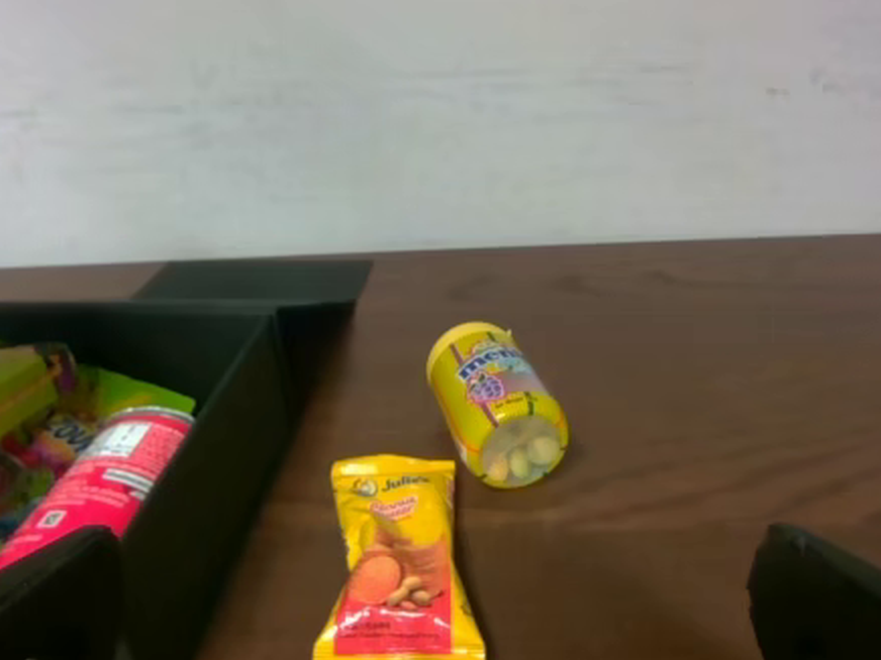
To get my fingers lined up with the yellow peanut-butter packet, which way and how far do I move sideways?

Left: 1.1 centimetres.

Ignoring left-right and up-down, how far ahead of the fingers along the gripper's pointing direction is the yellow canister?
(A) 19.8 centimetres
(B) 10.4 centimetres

A

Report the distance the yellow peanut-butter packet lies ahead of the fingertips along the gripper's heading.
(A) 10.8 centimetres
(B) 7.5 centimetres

A

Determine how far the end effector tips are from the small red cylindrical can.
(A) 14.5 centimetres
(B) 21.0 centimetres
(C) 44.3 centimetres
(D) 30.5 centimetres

B

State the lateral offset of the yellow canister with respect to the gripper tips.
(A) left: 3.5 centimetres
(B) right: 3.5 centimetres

B

